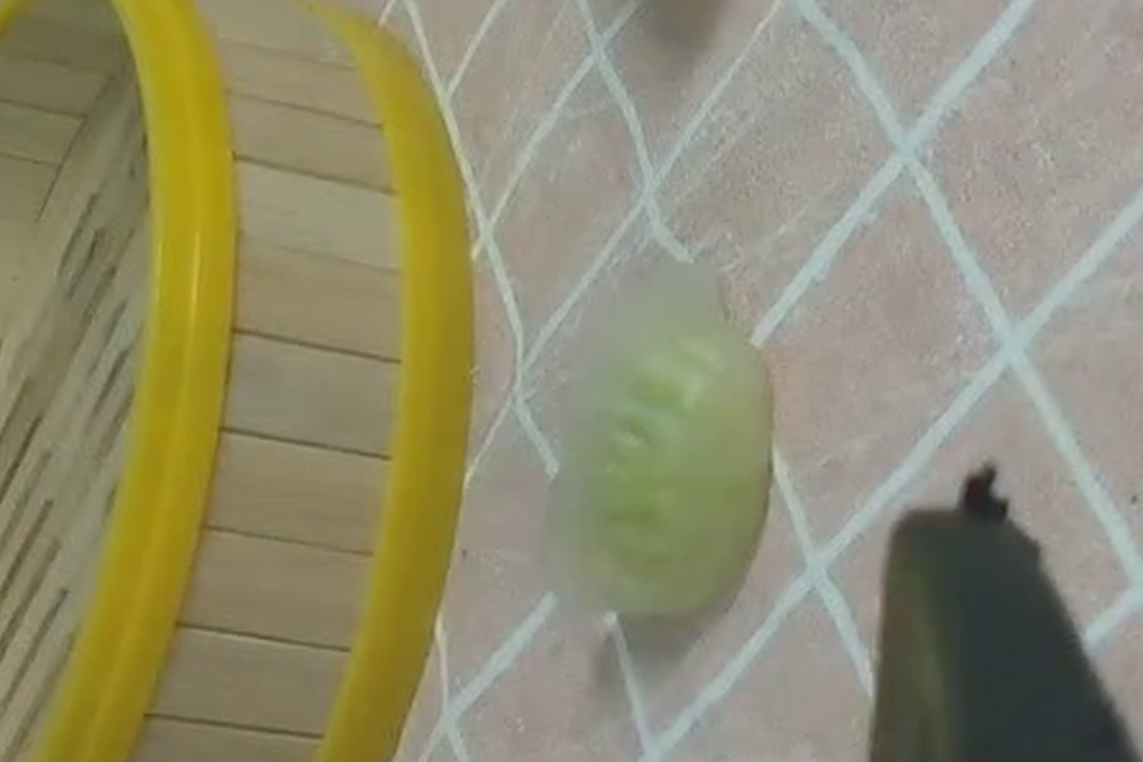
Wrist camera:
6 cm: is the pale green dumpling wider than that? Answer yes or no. No.
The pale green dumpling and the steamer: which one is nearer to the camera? The pale green dumpling is closer to the camera.
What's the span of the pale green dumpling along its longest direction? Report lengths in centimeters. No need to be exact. 6 cm, roughly.
